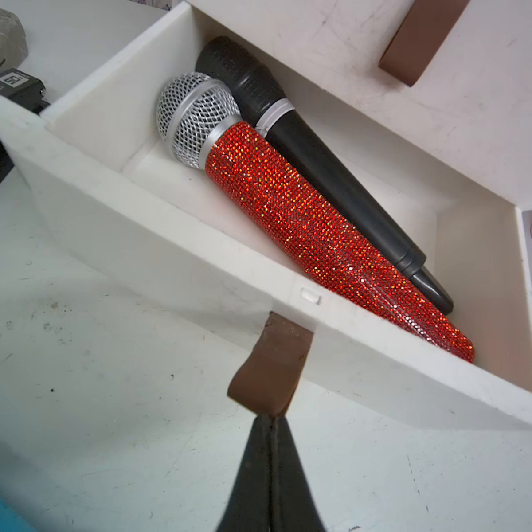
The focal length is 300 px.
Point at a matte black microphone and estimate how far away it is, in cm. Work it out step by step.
Location: (334, 184)
Edge pixels: (207, 43), (427, 268)
Size in the image = √((427 − 207)² + (268 − 43)²) = 315 px
Physical size ≈ 19.4 cm
Depth = focal length × physical size ÷ size in the image = 300 × 19.4 ÷ 315 = 18.5 cm
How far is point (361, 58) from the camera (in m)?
0.15
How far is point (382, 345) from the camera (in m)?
0.10
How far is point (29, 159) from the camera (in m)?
0.10
